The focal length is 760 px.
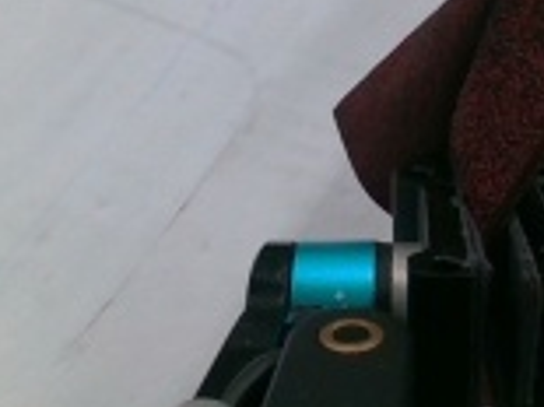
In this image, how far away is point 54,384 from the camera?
0.218m

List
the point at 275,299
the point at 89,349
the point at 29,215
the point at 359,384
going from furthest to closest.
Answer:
the point at 29,215 > the point at 89,349 > the point at 275,299 > the point at 359,384

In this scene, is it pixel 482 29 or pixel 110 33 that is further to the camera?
pixel 110 33

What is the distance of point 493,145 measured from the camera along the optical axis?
0.276 feet

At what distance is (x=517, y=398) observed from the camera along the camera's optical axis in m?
0.078

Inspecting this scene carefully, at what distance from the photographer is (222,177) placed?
10.19 inches

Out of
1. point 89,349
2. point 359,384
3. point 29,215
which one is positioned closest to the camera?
point 359,384

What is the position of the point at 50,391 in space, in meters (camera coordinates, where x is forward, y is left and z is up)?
(0.217, 0.058, -0.050)

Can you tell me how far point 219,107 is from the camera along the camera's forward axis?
27.7cm

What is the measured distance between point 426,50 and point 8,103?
0.217 m

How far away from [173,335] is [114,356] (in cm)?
1.7

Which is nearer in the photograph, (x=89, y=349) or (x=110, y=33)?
(x=89, y=349)

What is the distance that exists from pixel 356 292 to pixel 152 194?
0.584 feet

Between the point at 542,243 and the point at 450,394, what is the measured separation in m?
0.019

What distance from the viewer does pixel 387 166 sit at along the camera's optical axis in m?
0.094

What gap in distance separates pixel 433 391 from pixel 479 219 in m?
0.020

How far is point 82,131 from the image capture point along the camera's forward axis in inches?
10.67

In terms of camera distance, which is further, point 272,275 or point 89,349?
point 89,349

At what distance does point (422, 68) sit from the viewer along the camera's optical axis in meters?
0.091

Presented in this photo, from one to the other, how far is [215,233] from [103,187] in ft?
0.133

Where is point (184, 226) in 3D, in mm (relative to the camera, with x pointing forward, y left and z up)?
(248, 26, -7)

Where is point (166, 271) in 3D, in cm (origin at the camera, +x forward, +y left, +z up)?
(23.8, 3.0, -2.0)

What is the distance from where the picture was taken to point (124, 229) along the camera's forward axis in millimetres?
247
